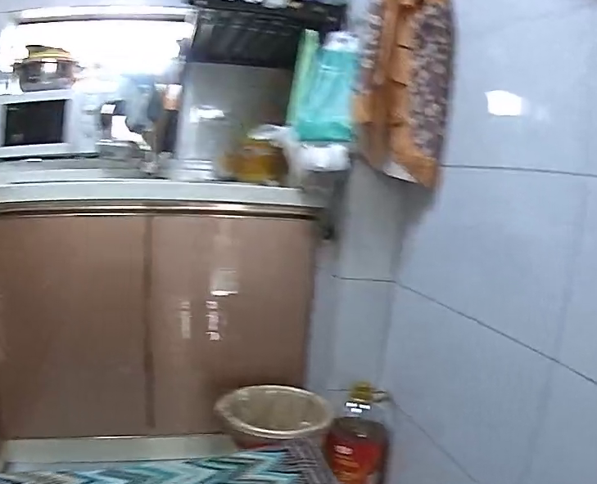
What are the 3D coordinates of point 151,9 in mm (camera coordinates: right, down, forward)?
(-561, -946, 1782)

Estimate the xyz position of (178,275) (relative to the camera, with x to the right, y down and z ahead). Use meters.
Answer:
(-0.319, 0.083, 1.315)

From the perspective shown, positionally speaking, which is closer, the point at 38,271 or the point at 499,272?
the point at 499,272

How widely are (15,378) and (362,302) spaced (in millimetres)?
982

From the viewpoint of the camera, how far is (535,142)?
0.808 meters

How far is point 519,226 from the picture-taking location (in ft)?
2.748

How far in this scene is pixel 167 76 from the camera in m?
1.774

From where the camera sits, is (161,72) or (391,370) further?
(161,72)

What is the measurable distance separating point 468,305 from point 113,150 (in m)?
1.314

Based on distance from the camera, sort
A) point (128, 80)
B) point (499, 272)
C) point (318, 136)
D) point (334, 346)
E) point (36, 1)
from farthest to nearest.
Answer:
point (36, 1) → point (128, 80) → point (334, 346) → point (318, 136) → point (499, 272)

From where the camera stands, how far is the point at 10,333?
119.7 cm

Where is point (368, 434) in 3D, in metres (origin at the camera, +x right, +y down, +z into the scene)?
(0.178, 0.480, 1.190)

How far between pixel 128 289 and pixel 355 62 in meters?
0.807

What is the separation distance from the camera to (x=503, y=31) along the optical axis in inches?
35.04

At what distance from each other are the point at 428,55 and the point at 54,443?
1418 mm

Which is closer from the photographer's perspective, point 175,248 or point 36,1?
point 175,248

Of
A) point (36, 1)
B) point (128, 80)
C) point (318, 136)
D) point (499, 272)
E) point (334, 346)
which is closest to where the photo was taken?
point (499, 272)

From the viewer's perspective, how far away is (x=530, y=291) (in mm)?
795

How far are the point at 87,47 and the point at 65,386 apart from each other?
1286 mm

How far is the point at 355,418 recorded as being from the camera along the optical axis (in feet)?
4.009

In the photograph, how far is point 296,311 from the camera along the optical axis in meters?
1.422

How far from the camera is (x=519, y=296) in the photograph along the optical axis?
32.28 inches

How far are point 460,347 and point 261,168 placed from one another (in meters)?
0.973
